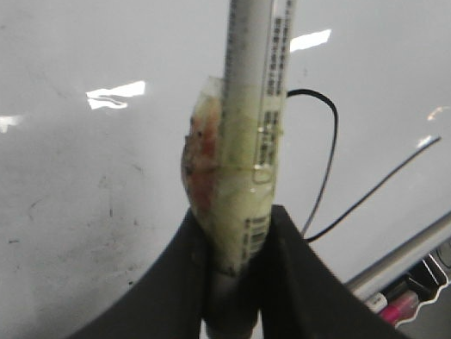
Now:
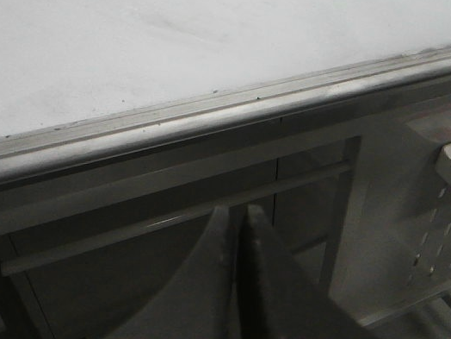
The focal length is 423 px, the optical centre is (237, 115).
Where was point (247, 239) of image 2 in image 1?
on the gripper
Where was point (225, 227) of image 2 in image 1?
on the gripper
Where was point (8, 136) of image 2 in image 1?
out of view
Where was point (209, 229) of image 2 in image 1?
on the gripper
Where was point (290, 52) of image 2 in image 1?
out of view
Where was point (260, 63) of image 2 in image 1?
out of view
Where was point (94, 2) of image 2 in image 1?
out of view
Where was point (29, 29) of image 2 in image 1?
out of view
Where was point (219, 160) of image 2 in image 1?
out of view
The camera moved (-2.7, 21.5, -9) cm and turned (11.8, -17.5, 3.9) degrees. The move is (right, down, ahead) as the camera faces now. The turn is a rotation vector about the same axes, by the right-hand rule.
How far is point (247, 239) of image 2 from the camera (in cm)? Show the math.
In image 1: it moves with the camera, so can't triangulate
Estimated depth ≈ 9.3 cm
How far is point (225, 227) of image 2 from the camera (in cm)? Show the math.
In image 1: it moves with the camera, so can't triangulate
Estimated depth ≈ 9.7 cm
